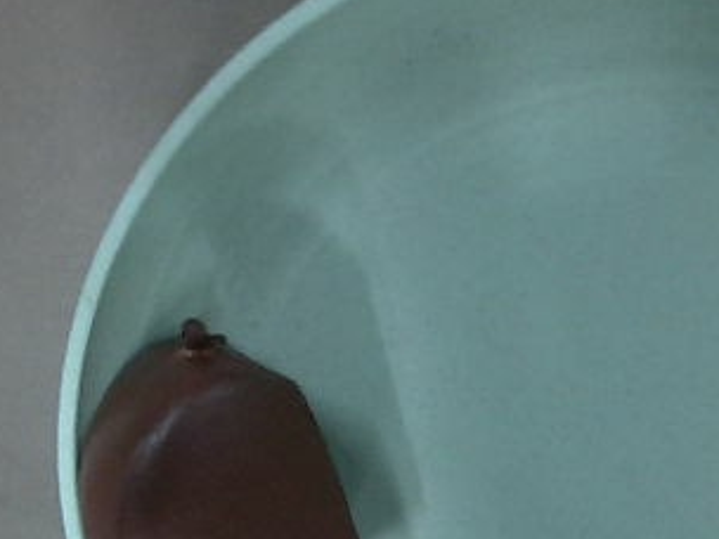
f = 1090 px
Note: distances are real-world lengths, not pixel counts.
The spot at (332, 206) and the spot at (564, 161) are 0.039 metres apart.
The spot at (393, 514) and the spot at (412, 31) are 0.090 metres apart.
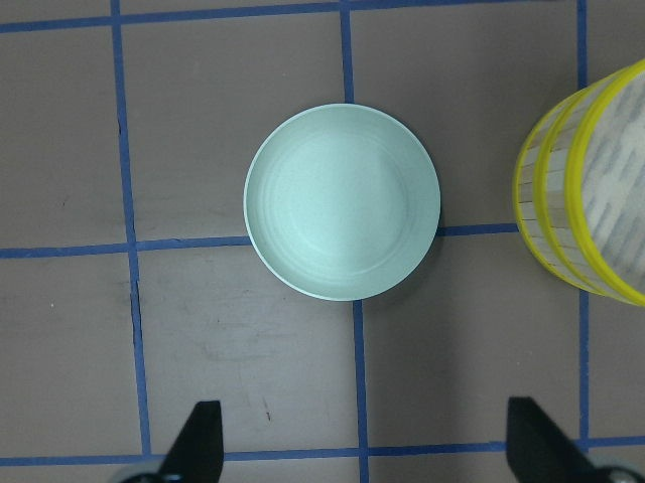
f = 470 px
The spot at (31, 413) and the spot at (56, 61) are 0.386 metres apart.
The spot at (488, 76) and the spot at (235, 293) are 0.351 metres apart.
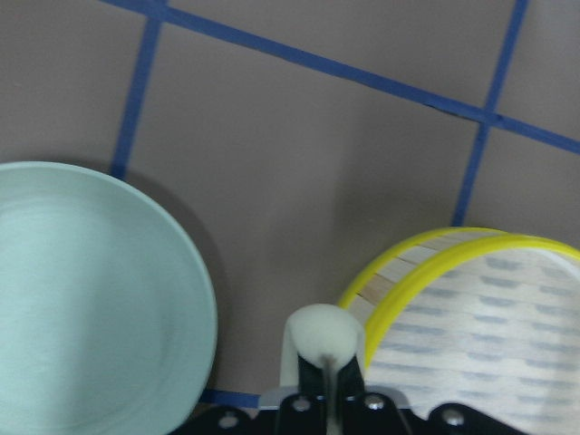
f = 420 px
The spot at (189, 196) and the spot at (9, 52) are 0.134 metres apart.
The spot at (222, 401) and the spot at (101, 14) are 0.263 metres apart.
